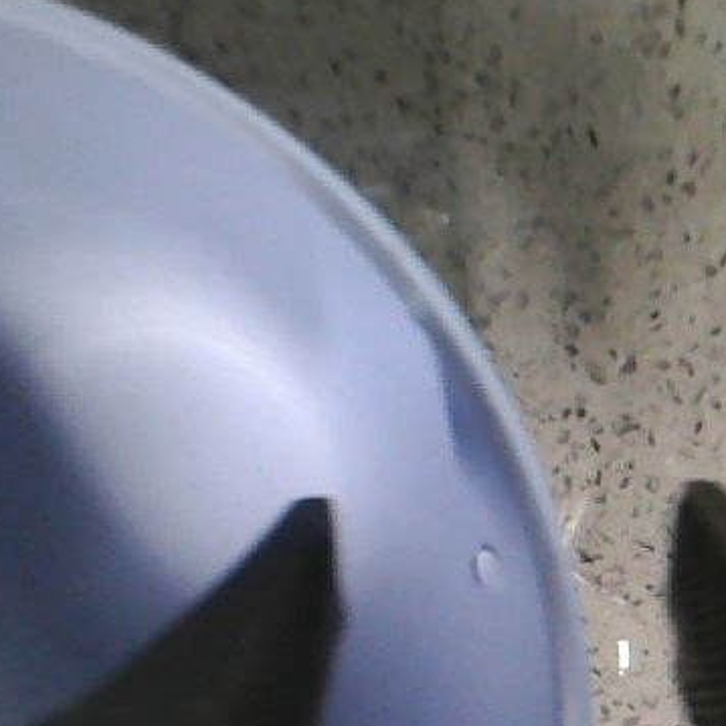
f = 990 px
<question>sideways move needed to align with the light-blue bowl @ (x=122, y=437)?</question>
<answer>Left by 6.4cm</answer>
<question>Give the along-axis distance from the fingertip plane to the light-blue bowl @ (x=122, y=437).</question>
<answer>4.8cm</answer>
